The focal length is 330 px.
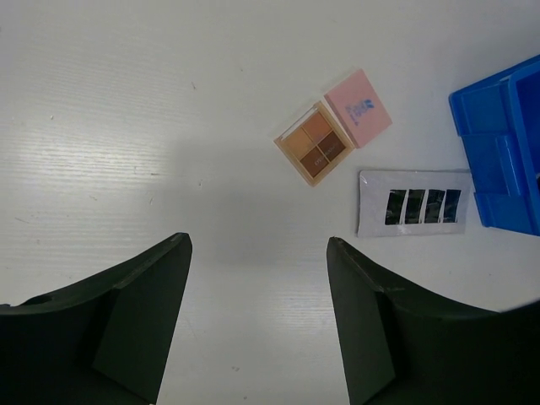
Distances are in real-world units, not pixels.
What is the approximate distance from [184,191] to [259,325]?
173 millimetres

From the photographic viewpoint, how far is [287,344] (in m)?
0.390

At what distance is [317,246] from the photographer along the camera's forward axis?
38.6 centimetres

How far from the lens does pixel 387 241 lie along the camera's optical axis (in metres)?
0.412

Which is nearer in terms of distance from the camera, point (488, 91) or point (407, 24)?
point (488, 91)

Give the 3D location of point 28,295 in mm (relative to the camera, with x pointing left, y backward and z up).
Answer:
(229, -310, -85)

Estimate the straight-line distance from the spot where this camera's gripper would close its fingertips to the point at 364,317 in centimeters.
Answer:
6.8

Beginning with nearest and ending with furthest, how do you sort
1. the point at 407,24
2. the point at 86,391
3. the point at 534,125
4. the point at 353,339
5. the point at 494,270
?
the point at 86,391 < the point at 353,339 < the point at 407,24 < the point at 534,125 < the point at 494,270

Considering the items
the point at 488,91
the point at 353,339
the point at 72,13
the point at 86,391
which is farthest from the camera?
the point at 488,91

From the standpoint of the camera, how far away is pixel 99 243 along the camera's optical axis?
322 mm

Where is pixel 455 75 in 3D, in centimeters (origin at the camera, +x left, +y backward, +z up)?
(-23.3, -41.3, 16.4)

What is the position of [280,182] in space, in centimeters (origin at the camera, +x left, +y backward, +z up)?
(-1.2, -36.5, 2.5)

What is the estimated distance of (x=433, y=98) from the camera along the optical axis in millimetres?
408

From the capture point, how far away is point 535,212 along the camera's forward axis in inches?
14.37

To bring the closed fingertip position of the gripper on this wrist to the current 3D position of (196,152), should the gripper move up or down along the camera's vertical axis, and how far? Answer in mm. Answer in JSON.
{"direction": "up", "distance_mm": 71}

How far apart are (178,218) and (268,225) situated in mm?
97

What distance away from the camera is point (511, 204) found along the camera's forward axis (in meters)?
0.394

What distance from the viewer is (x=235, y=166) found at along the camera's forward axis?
35.0 cm

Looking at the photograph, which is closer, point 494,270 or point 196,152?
point 196,152

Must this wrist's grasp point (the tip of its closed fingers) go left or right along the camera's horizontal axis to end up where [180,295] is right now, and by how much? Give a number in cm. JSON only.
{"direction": "left", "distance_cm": 3.1}

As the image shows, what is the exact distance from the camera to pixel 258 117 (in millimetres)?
351

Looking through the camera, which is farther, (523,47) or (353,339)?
(523,47)

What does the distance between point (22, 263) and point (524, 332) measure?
1.233 ft

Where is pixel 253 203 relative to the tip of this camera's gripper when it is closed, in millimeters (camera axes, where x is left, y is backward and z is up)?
(12, -211, 19)

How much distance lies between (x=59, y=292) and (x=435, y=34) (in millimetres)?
467

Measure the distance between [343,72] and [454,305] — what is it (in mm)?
347

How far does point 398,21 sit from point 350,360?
0.404 meters
